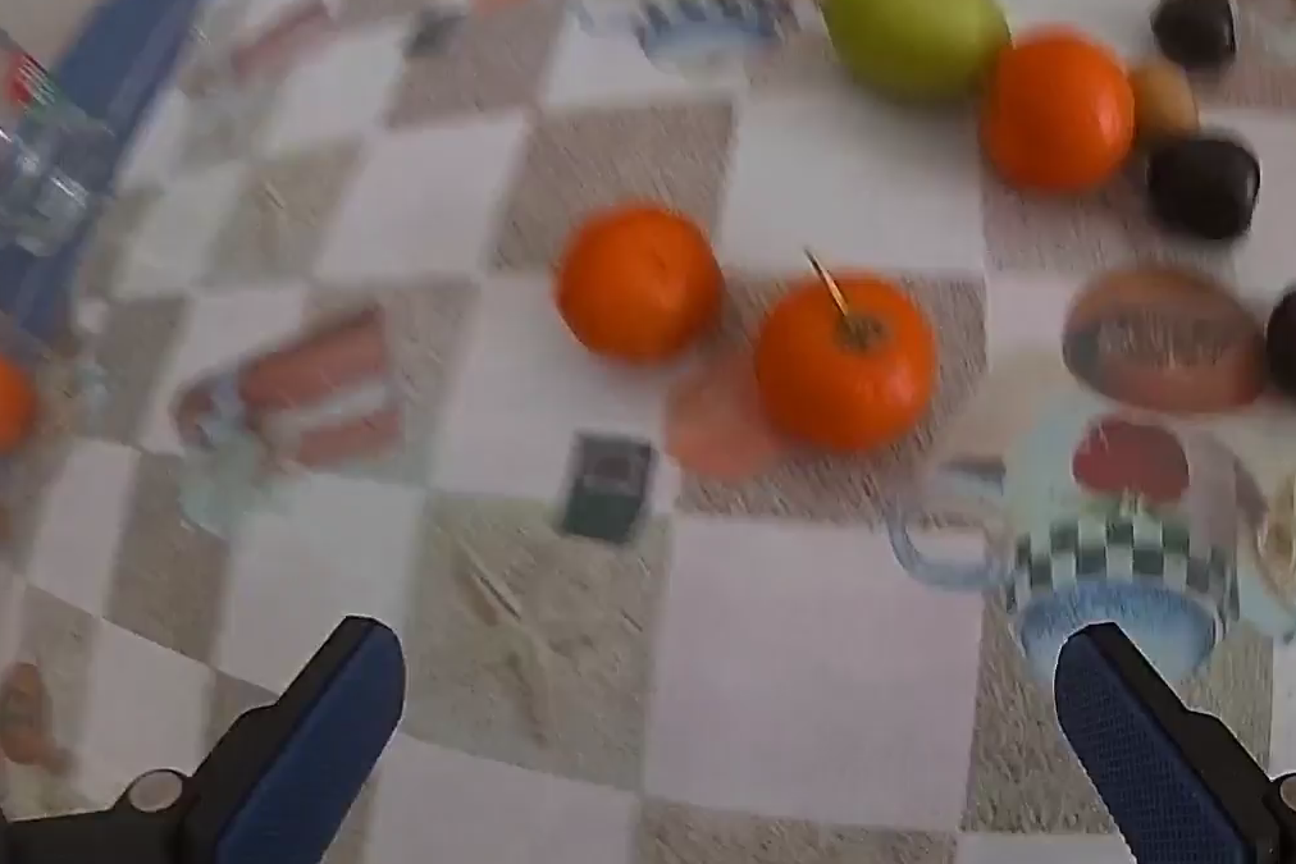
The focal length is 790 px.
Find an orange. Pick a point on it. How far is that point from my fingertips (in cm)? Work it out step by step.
Where the fingertips would meet: at (721, 598), depth ≈ 13.1 cm
Orange: at (642, 280), depth ≈ 17.2 cm
Forward = object depth - fingertip depth = 17.2 - 13.1 = 4.1 cm
Right of the fingertips ≈ -1.8 cm
Down from the fingertips ≈ -6.0 cm
Distance = √(forward² + right² + down²) = √(4.1² + (-1.8)² + (-6.0)²) = 7.5 cm
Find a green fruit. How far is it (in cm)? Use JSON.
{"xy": [912, 21], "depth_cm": 18.6}
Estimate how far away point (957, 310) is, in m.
0.18
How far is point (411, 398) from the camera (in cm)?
20.1
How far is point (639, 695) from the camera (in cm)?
15.9
